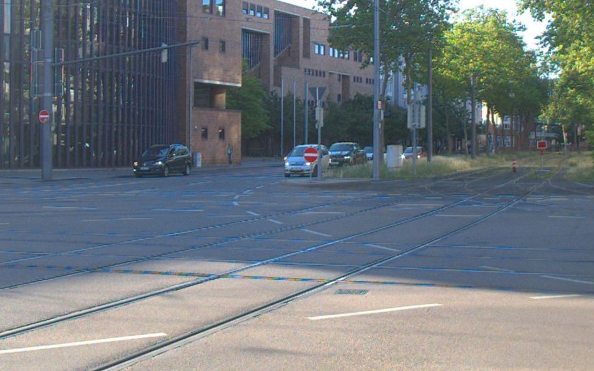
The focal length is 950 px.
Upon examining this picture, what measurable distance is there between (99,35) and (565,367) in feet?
176

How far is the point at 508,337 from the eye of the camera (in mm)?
8047

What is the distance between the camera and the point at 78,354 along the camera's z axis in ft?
25.0

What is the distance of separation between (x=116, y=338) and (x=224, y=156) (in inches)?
2669

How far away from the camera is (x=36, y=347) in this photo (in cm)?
779

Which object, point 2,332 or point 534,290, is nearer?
point 2,332

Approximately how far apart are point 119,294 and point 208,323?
6.79 ft

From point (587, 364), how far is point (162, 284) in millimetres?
5698

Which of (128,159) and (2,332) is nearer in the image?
(2,332)

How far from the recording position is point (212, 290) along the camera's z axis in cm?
1080

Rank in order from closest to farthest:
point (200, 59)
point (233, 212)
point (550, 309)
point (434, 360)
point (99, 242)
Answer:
point (434, 360), point (550, 309), point (99, 242), point (233, 212), point (200, 59)

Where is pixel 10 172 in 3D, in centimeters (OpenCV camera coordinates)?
(-1611, -68, 5337)

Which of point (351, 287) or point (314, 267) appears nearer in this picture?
point (351, 287)

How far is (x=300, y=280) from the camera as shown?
1158cm

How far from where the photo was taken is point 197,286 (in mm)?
11155

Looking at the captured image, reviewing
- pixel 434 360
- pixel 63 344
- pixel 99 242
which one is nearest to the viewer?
pixel 434 360

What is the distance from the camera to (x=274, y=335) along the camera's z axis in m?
8.19

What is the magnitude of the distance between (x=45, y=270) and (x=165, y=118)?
53.7 meters

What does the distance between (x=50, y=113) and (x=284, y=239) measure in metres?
33.0

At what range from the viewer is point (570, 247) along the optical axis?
1549cm

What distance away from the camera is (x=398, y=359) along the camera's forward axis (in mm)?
7279

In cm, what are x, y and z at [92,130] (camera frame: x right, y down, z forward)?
(-1240, -319, 5745)

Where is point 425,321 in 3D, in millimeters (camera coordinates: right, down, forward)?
(1170, 1180, 8806)
